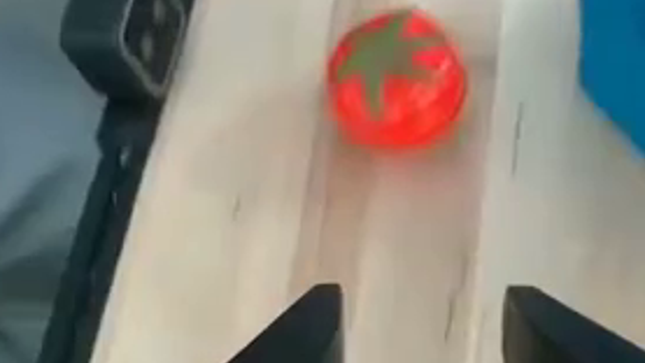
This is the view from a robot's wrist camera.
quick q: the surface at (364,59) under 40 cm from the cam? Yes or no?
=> Yes
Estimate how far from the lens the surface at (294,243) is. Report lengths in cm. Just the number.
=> 30.3
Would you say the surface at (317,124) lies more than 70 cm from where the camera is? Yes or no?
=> No
